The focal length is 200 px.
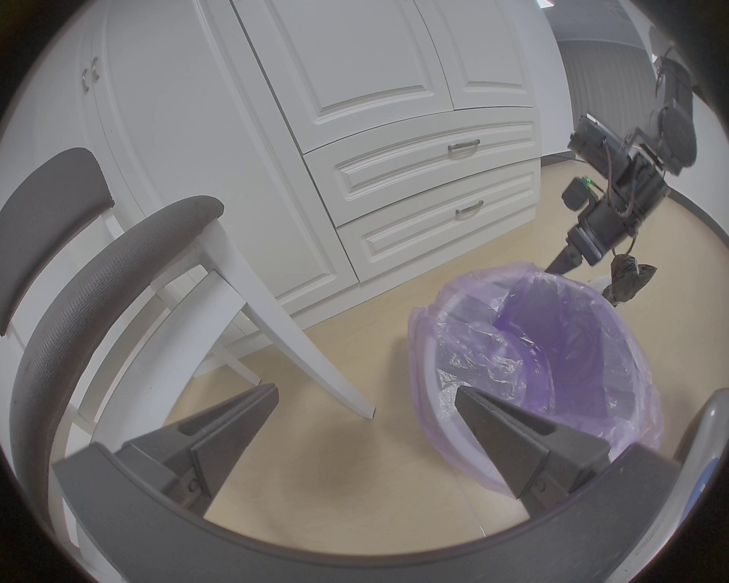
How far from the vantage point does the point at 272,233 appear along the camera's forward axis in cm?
42.9

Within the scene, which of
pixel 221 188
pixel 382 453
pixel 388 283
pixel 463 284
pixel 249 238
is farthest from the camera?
pixel 388 283

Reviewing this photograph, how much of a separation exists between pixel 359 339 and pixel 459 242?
0.45 m

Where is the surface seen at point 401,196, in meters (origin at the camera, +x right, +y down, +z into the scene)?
(0.095, -0.241, 0.460)

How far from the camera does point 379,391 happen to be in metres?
0.40

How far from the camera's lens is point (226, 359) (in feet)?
1.42

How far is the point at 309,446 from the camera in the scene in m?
0.35

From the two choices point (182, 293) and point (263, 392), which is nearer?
point (263, 392)

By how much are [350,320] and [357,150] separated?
1.491ft

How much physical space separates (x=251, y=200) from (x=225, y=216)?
73mm

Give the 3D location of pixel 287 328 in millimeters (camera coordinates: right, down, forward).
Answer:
(-77, 37, 189)

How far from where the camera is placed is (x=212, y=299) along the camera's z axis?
12.5cm

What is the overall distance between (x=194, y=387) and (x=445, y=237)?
3.514 ft

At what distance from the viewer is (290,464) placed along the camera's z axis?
32.1 centimetres

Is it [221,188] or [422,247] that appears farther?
[422,247]

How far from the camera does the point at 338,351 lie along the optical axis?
1.720ft

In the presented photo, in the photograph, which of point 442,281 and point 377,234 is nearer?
point 377,234

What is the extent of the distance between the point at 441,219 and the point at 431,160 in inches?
6.74

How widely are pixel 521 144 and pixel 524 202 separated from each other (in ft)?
0.72

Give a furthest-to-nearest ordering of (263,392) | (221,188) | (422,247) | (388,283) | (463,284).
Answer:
(388,283) > (422,247) > (221,188) > (463,284) > (263,392)

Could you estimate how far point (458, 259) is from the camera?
0.63m

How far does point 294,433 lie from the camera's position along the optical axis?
378 mm

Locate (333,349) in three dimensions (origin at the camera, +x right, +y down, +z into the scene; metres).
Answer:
(-0.084, 0.158, 0.535)
